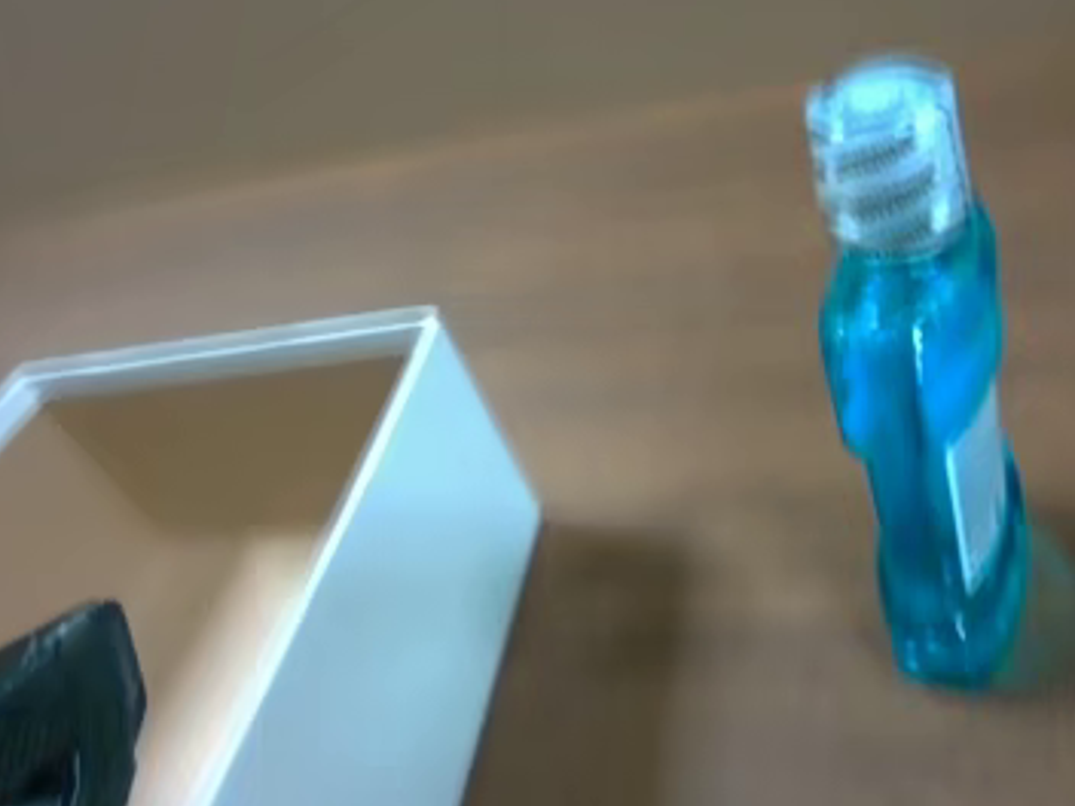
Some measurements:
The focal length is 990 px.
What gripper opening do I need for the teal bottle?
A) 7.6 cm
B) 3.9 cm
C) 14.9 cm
B
